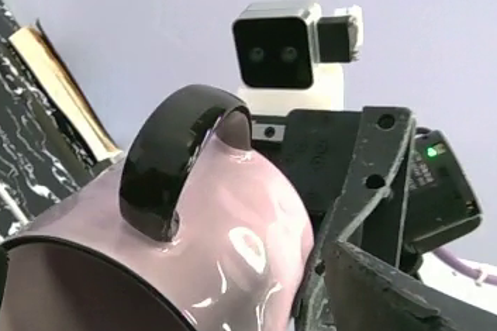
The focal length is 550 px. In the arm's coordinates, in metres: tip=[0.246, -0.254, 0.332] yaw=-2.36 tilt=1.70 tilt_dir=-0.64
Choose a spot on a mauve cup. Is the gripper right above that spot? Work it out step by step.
Mauve cup: at (142, 321)
Spot straight below the gripper: (45, 325)
Offset right in the image ≈ 0.026 m
Offset up in the image ≈ 0.009 m
Image right, in the arm's axes = (cos(yaw), sin(yaw)) = (cos(-2.36), sin(-2.36)) = (-0.710, -0.704)
Image up, in the arm's axes = (-sin(yaw), cos(yaw)) = (0.704, -0.710)
Move = offset right · image right + offset up · image up = 0.026 · (-0.710, -0.704) + 0.009 · (0.704, -0.710) = (-0.012, -0.025) m
Target = tip + move = (0.246, -0.254) + (-0.012, -0.025) = (0.234, -0.279) m
Distance to move = √((-0.012)² + (-0.025)²) = 0.028 m
Lined up (within 0.02 m)? 0.028 ≥ 0.02, so no
